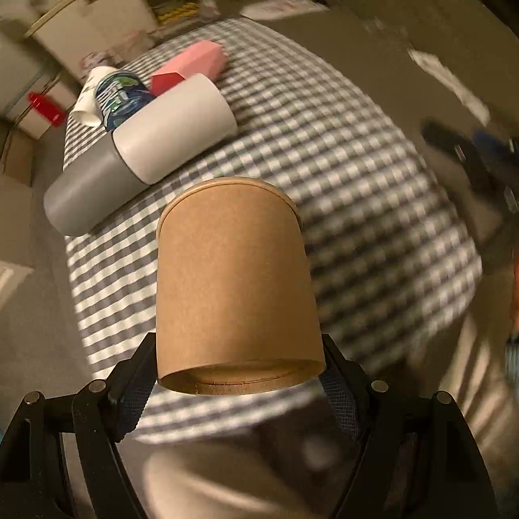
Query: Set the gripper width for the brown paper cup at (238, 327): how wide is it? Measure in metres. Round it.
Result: 0.06
